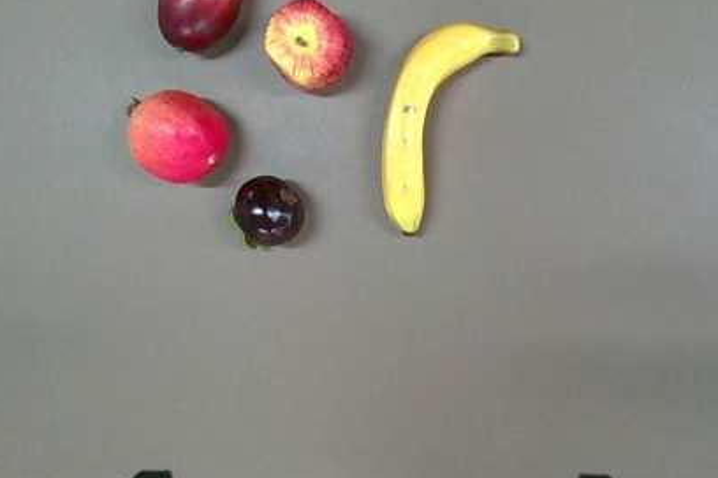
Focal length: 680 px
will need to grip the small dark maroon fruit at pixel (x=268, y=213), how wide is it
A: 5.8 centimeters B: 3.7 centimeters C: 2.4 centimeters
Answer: A: 5.8 centimeters
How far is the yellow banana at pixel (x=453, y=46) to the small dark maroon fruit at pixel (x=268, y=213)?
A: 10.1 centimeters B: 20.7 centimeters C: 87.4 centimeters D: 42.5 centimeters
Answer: B: 20.7 centimeters
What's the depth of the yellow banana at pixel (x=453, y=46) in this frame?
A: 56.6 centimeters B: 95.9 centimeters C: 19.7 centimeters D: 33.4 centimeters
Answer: A: 56.6 centimeters
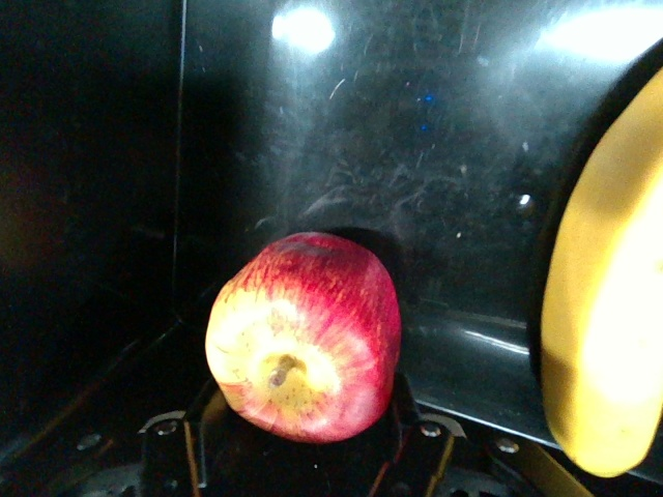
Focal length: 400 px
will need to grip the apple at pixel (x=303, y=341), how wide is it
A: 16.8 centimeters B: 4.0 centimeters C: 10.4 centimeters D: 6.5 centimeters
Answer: D: 6.5 centimeters
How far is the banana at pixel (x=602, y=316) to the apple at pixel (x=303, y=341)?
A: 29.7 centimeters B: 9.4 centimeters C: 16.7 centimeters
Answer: B: 9.4 centimeters
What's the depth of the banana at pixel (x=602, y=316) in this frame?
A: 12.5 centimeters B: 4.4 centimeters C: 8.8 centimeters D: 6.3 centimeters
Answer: A: 12.5 centimeters
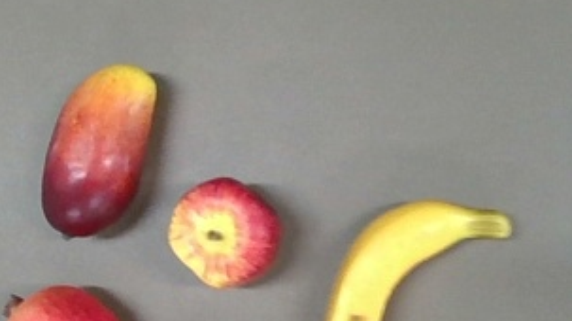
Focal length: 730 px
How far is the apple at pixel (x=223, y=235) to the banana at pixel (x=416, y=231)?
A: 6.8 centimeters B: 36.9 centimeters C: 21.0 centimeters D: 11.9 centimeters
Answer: D: 11.9 centimeters
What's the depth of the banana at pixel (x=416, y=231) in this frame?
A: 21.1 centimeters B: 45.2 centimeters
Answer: B: 45.2 centimeters
